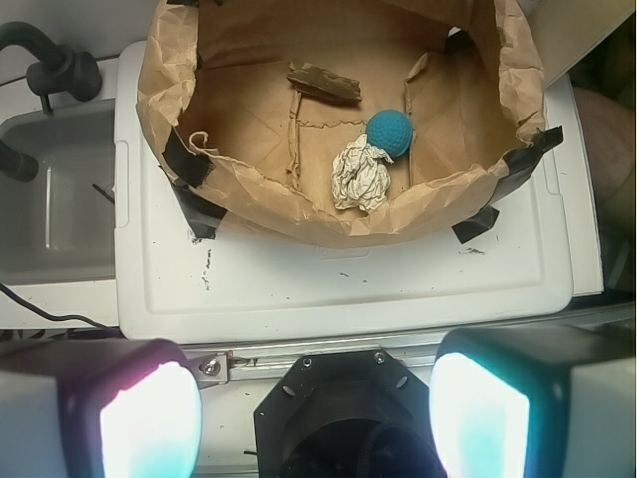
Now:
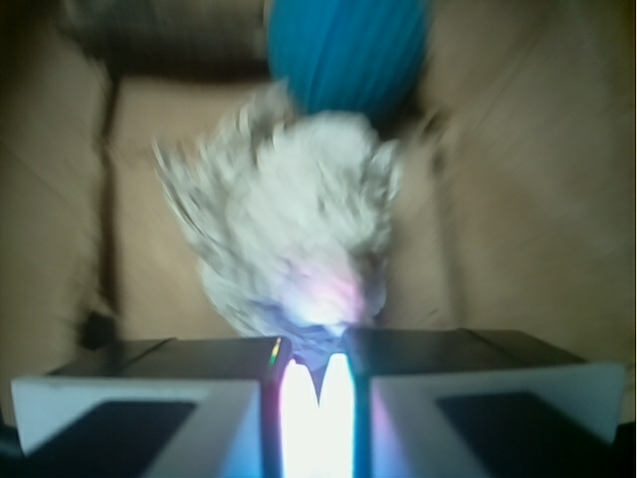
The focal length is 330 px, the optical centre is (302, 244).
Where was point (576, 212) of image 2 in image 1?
[454, 163]
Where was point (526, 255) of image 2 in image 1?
[435, 174]
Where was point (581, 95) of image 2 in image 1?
[464, 125]
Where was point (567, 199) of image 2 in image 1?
[452, 159]
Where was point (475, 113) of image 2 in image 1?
[427, 126]
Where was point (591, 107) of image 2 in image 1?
[467, 129]
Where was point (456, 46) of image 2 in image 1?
[425, 102]
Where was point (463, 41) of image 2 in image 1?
[428, 101]
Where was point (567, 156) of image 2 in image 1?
[455, 145]
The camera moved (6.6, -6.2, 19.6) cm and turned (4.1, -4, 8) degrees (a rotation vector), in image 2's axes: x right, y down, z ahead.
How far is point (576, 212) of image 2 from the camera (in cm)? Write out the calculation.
Match in image 1: (454, 163)
Lens distortion: too large to triangulate
Depth ≈ 8.9 cm
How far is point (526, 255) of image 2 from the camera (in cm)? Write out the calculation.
Match in image 1: (435, 174)
Lens distortion: too large to triangulate
Depth ≈ 8.9 cm
